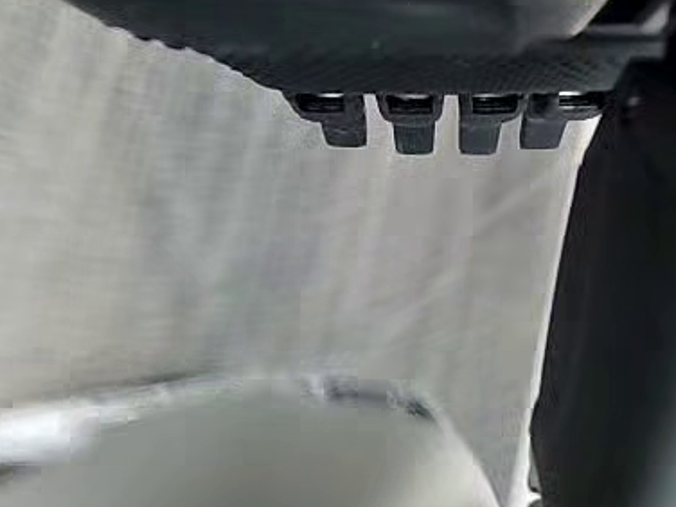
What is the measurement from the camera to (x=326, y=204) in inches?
26.24

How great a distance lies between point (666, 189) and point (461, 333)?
2.213 ft

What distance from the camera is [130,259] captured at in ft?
2.065

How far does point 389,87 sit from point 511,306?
0.678 m

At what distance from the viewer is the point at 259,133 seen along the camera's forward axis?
65.5cm

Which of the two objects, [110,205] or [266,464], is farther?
[110,205]

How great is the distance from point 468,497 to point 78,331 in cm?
58.0

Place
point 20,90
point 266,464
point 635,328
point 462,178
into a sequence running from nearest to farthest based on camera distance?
point 635,328, point 266,464, point 20,90, point 462,178

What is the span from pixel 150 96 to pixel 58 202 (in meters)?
0.146

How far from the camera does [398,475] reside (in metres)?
0.126

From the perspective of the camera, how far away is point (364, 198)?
67.5 centimetres

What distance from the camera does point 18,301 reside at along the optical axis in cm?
60.9

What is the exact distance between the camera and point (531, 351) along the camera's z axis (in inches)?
28.14

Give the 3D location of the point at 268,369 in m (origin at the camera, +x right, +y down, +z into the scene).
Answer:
(-0.077, 0.133, 0.650)

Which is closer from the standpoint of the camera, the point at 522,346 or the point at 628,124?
the point at 628,124

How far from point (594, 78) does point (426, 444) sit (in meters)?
0.109

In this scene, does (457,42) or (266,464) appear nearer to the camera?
(457,42)

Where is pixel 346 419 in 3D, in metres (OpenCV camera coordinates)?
(0.003, 0.047, 0.155)

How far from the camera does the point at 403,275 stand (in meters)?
0.681

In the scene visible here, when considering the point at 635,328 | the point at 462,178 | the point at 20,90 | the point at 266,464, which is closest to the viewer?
the point at 635,328

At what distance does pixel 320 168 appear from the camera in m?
0.666

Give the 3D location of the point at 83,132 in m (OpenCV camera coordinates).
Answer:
(-0.264, -0.130, 0.626)

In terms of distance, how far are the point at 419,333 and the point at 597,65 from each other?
2.097ft
